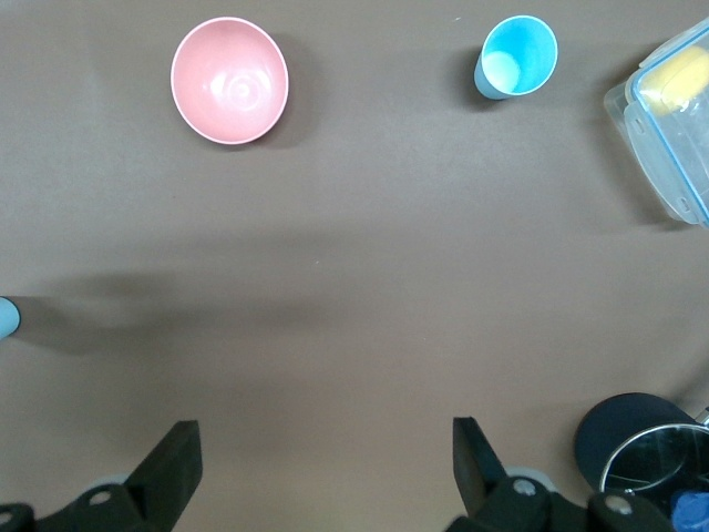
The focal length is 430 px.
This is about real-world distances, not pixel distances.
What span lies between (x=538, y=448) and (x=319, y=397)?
0.321 meters

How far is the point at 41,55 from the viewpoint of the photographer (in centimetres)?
53.0

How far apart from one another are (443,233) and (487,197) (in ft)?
0.232

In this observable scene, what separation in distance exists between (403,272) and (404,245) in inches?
1.39

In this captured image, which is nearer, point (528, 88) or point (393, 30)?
point (528, 88)

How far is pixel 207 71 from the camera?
0.506 metres

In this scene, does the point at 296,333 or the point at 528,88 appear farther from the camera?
the point at 296,333

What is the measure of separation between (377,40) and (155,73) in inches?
10.90

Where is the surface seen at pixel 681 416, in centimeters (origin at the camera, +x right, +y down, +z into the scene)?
(41.3, 18.9, 54.0)

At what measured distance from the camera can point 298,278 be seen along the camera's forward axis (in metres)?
0.572

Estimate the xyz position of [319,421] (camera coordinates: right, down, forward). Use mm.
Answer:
(-54, 220, 613)

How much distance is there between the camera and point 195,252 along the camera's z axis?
57.1cm

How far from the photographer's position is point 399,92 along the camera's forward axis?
1.709 ft

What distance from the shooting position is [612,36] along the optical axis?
498 mm

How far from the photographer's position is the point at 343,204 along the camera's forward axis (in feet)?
1.805

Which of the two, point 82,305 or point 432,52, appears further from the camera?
point 82,305

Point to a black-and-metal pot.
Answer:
[636,444]

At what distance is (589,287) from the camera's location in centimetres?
55.8
